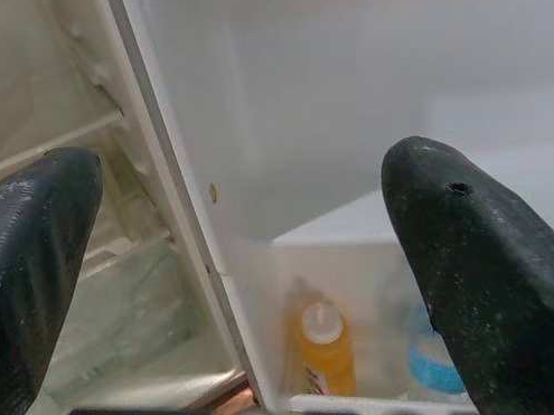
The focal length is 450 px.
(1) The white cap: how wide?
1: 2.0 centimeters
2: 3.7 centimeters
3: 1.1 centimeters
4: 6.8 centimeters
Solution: 2
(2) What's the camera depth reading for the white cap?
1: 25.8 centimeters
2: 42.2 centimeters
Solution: 2
